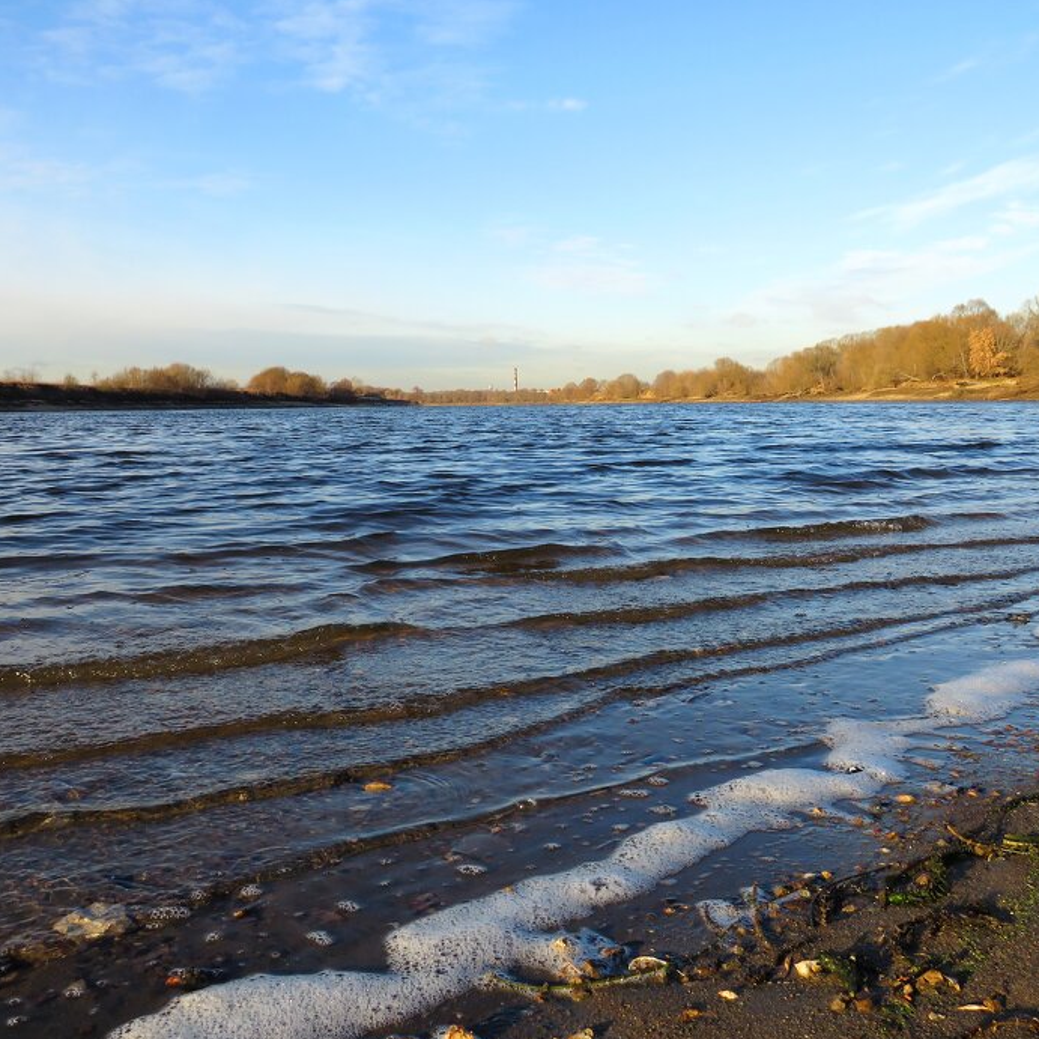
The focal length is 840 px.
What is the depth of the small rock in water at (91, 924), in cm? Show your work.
Edge pixels: (53, 930), (128, 912)
Real span ≈ 24.6 cm
Apparent span = √((128 − 53)² + (930 − 912)²) = 77 px
Distance = focal length × real span / apparent span = 840 × 24.6 / 77 = 268.4 cm
